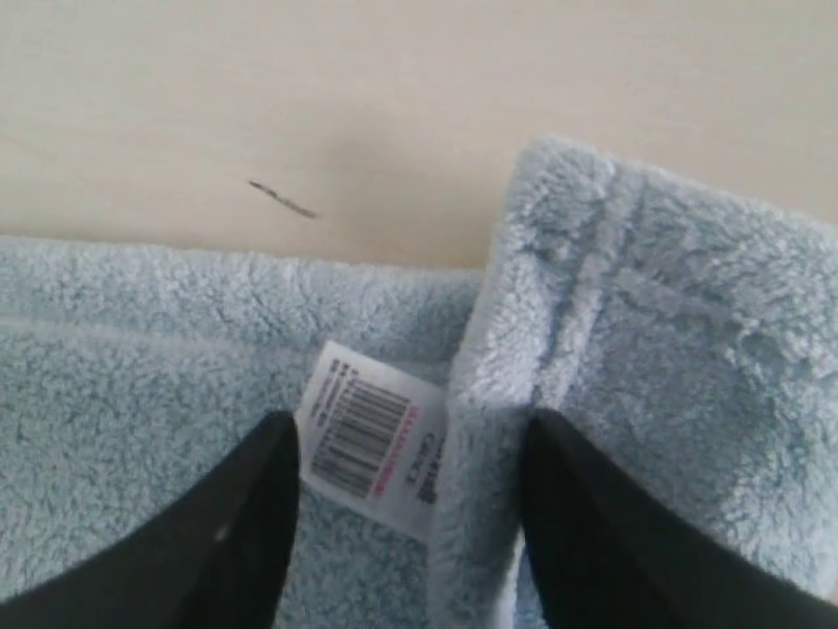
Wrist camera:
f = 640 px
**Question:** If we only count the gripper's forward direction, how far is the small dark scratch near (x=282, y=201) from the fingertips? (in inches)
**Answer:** About 1.6in.

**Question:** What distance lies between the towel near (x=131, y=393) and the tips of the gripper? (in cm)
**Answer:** About 6.4cm from the towel near (x=131, y=393).

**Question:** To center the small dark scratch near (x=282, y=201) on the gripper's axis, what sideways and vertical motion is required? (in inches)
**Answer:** It's 1.1in to the left and 1.6in up in the gripper's frame.

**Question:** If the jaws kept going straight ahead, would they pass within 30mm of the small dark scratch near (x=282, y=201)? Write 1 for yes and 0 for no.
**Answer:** 0

